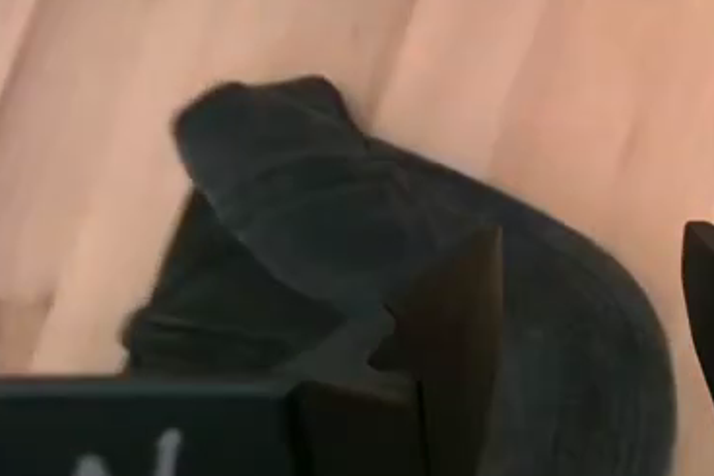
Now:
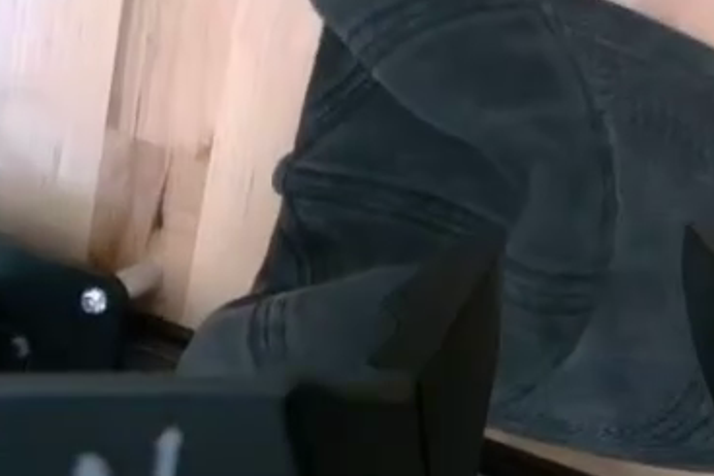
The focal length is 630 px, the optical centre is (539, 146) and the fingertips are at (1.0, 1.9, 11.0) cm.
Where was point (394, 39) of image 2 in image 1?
[261, 206]
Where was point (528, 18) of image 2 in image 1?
[385, 190]
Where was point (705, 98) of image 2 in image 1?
[540, 263]
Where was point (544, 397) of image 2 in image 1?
out of view
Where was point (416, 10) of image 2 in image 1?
[282, 180]
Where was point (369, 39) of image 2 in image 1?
[237, 205]
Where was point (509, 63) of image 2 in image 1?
[365, 228]
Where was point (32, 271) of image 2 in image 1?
out of view
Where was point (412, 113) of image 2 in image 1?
[269, 273]
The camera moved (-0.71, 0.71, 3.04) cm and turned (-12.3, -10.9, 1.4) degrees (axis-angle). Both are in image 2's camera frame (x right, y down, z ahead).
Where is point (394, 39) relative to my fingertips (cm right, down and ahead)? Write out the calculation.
Match in image 1: (261, 206)
Lens distortion: small
Without the rotation = (261, 206) rotated by (12.3, 10.9, -1.4) degrees = (394, 75)
Shift in y = 75 - 39 = 36 px
Pixels from centre = 75 - 146 = -71 px
Depth = (focal length * move down - pixels from centre * move ahead) / shift = (630 * 0.71 - (-71) * 3.04) / 36 = (447.3 - (-215.84)) / 36 = 663.14 / 36 = 18.4 cm
Right of the camera = (x - centre x) * depth / focal length = (394 - 539) * 18.4 / 630 = -4.2 cm
Down from the camera = (y - centre y) * depth / focal length = (39 - 146) * 18.4 / 630 = -3.1 cm
Offset = (right, down, depth) - fingertips = (-4.2, -3.1, 18.4) - (1.0, 1.9, 11.0) = (-5.2, -5.0, 7.4) cm
If I closed now, would that point be between the fingertips? no
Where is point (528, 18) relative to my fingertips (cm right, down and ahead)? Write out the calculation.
Match in image 1: (385, 190)
Lens distortion: small
Without the rotation = (385, 190) rotated by (12.3, 10.9, -1.4) degrees = (507, 57)
Shift in y = 57 - 18 = 39 px
Pixels from centre = 57 - 146 = -89 px
Depth = (focal length * move down - pixels from centre * move ahead) / shift = (630 * 0.71 - (-89) * 3.04) / 39 = (447.3 - (-270.56)) / 39 = 717.86 / 39 = 18.4 cm
Right of the camera = (x - centre x) * depth / focal length = (528 - 539) * 18.4 / 630 = -0.3 cm
Down from the camera = (y - centre y) * depth / focal length = (18 - 146) * 18.4 / 630 = -3.7 cm
Offset = (right, down, depth) - fingertips = (-0.3, -3.7, 18.4) - (1.0, 1.9, 11.0) = (-1.3, -5.6, 7.4) cm
If I closed now, would that point be between the fingertips? no
